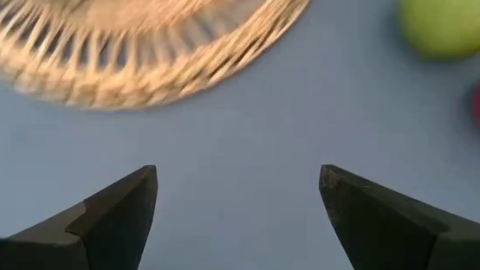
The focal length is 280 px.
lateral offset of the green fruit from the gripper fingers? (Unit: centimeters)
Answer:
Right: 13.5 centimetres
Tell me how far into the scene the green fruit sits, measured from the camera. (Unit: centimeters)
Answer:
17.3 centimetres
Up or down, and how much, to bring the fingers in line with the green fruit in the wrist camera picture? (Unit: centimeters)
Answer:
Up: 7.2 centimetres
